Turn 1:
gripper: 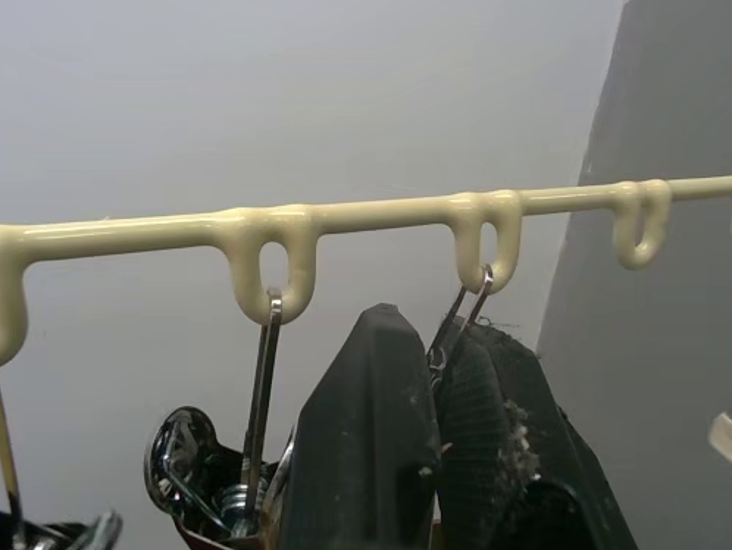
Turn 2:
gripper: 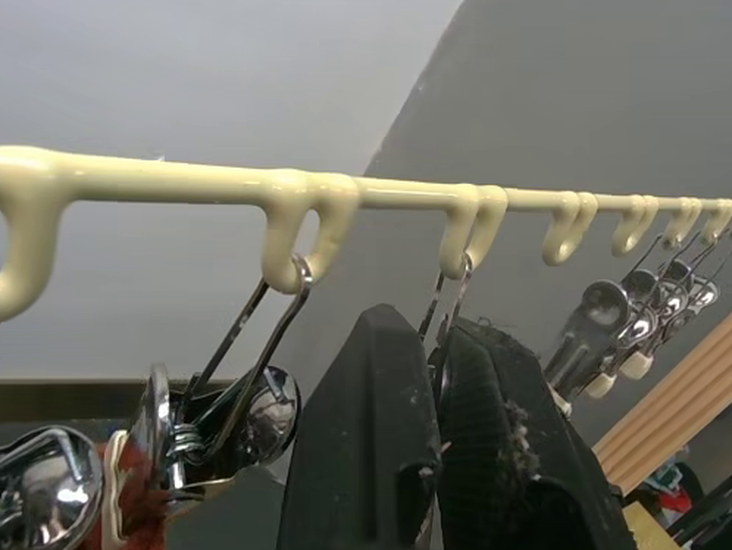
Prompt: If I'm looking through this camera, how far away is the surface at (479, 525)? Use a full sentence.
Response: The surface at (479, 525) has a depth from the camera of 66 mm.

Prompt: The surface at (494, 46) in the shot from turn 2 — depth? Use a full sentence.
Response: Along the camera's viewing axis, the surface at (494, 46) in the shot from turn 2 is 878 mm out.

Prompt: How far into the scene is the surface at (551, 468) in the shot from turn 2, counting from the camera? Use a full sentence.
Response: The camera sees the surface at (551, 468) in the shot from turn 2 at a depth of 64 mm.

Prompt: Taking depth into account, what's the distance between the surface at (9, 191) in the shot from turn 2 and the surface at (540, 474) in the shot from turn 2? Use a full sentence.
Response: The straight-line distance between the surface at (9, 191) in the shot from turn 2 and the surface at (540, 474) in the shot from turn 2 is 68 mm.

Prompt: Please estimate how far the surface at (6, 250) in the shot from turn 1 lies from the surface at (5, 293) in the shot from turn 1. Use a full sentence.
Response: The straight-line distance between the surface at (6, 250) in the shot from turn 1 and the surface at (5, 293) in the shot from turn 1 is 9 mm.

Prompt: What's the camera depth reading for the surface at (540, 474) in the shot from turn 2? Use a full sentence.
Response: The surface at (540, 474) in the shot from turn 2 is at a depth of 63 mm.

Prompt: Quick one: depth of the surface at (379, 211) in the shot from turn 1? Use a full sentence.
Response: In camera coordinates, the surface at (379, 211) in the shot from turn 1 has a depth of 126 mm.

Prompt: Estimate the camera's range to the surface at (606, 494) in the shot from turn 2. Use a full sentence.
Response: The distance between the lens and the surface at (606, 494) in the shot from turn 2 is 66 mm.

